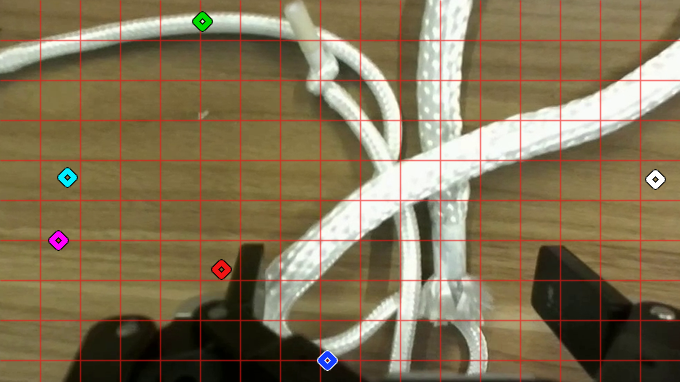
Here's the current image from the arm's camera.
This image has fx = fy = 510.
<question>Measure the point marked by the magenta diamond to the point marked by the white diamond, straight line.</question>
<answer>22.4 cm.</answer>
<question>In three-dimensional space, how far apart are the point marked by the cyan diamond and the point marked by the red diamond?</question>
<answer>6.6 cm.</answer>
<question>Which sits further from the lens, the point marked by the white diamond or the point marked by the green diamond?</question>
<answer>The point marked by the white diamond.</answer>
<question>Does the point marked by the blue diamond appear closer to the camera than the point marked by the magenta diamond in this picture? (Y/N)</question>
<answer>Y.</answer>
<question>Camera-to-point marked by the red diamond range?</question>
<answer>19.3 cm.</answer>
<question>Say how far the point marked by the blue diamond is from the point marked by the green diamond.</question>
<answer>11.8 cm.</answer>
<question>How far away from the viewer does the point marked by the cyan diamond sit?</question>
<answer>17.7 cm.</answer>
